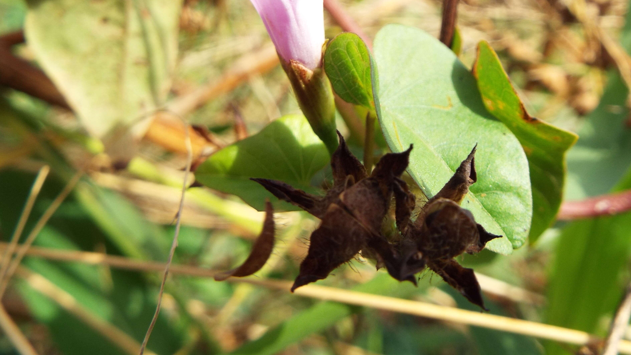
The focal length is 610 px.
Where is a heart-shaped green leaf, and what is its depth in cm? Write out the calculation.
Position in the image: (449, 130)
Edge pixels: (380, 31), (524, 239)
Size in pixels = sqrt((524 - 380)^2 + (239 - 31)^2) = 253 px
Physical size: about 2.5 cm
Distance from the camera = focal length * physical size / size in pixels = 610 * 2.5 / 253 = 6.0 cm
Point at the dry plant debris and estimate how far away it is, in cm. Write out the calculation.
Position in the image: (370, 220)
Edge pixels: (268, 210), (499, 236)
Size in pixels = sqrt((499 - 268)^2 + (236 - 210)^2) = 232 px
Physical size: about 2.0 cm
Distance from the camera = focal length * physical size / size in pixels = 610 * 2.0 / 232 = 5.3 cm
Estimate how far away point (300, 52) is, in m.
0.06
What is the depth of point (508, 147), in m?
0.06
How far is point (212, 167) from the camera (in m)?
0.07
